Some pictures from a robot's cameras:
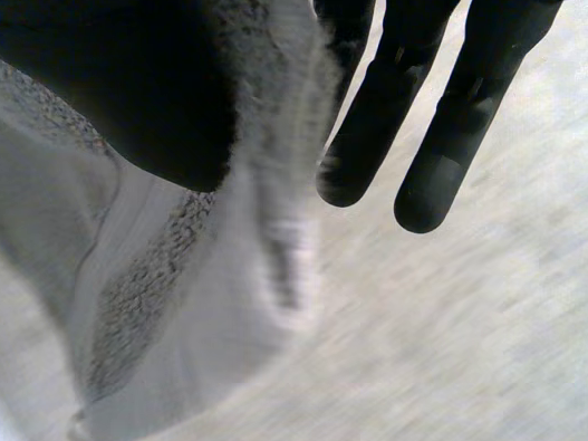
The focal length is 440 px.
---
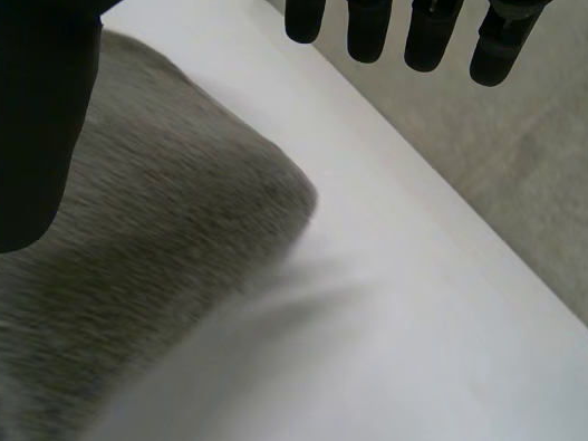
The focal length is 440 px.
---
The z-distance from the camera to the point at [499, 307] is 43.3 centimeters.
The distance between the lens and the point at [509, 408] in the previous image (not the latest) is 51.5 centimeters.
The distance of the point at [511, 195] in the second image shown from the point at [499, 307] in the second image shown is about 23.7 centimeters.
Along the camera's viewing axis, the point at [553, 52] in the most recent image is 56.8 centimeters out.
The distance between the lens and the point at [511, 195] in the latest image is 61.2 centimeters.
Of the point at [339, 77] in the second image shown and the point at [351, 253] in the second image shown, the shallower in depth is the point at [351, 253] in the second image shown.
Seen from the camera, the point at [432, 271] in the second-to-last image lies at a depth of 52.9 centimeters.
